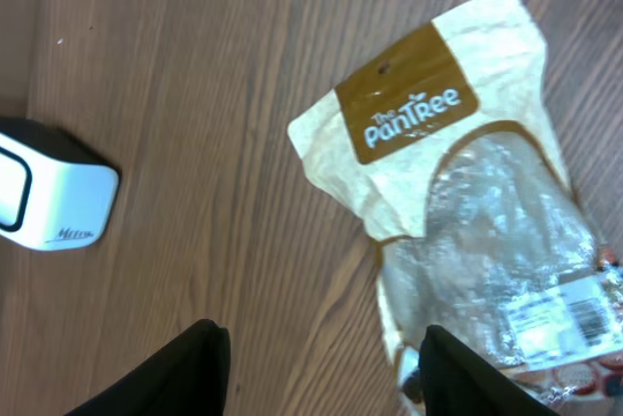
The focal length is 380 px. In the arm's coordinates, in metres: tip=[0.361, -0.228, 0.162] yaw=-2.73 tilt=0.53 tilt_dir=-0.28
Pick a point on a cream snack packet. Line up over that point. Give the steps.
Cream snack packet: at (426, 142)
Where the gripper would land: (413, 245)
Offset right in the picture ≈ 0.006 m
Offset up in the picture ≈ 0.056 m
Picture right, in the arm's axes = (cos(yaw), sin(yaw)) = (cos(-2.73), sin(-2.73)) = (-0.916, -0.400)
Picture up, in the arm's axes = (-sin(yaw), cos(yaw)) = (0.400, -0.916)
Move = offset right * picture right + offset up * picture up = 0.006 * (-0.916, -0.400) + 0.056 * (0.400, -0.916) = (0.017, -0.054) m
Target = tip + move = (0.361, -0.228) + (0.017, -0.054) = (0.378, -0.282) m
Distance to move = sqrt(0.017^2 + (-0.054)^2) = 0.057 m
Already lined up (within 0.02 m)? 0.057 >= 0.02, so no
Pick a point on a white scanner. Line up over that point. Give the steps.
White scanner: at (34, 185)
Where the gripper would land: (413, 245)
Offset right in the picture ≈ -0.301 m
Offset up in the picture ≈ 0.025 m
Picture right, in the arm's axes = (cos(yaw), sin(yaw)) = (cos(-2.73), sin(-2.73)) = (-0.916, -0.400)
Picture up, in the arm's axes = (-sin(yaw), cos(yaw)) = (0.400, -0.916)
Move = offset right * picture right + offset up * picture up = -0.301 * (-0.916, -0.400) + 0.025 * (0.400, -0.916) = (0.286, 0.098) m
Target = tip + move = (0.361, -0.228) + (0.286, 0.098) = (0.647, -0.130) m
Distance to move = sqrt(0.286^2 + 0.098^2) = 0.302 m
Already lined up (within 0.02 m)? 0.302 >= 0.02, so no
